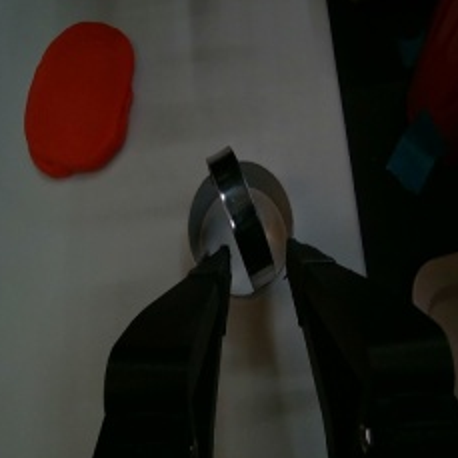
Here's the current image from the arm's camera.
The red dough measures 70 mm across.
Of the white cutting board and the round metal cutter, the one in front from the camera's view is the round metal cutter.
